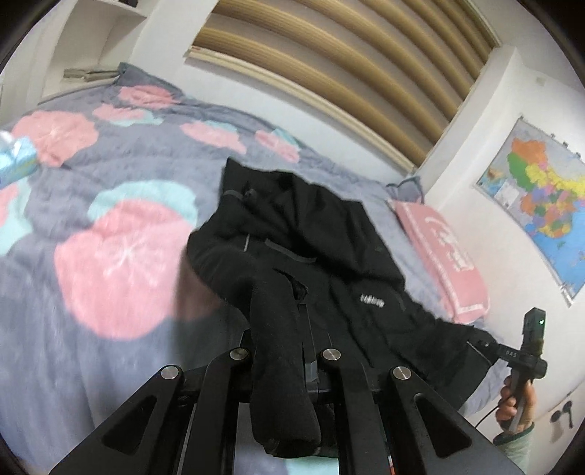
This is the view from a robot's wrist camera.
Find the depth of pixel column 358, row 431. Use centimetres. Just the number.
4.0
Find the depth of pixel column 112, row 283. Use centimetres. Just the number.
18.2
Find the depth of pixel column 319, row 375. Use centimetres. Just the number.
6.9
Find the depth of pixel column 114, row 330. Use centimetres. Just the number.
14.9
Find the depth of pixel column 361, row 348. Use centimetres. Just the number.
29.0
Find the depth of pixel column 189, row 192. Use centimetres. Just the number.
38.2
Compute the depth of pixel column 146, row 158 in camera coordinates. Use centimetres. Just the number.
38.4
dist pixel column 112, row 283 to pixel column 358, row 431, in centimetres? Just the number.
25.2
